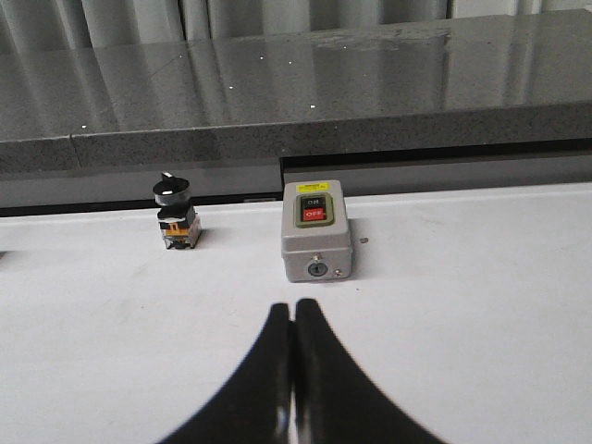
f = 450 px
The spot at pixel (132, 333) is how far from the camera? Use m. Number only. 0.359
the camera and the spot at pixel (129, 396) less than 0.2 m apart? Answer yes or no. no
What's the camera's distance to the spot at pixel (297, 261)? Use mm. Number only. 381
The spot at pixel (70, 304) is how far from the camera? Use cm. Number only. 39.6
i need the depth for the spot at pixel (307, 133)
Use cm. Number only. 48.3
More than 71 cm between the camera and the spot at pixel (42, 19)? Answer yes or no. yes
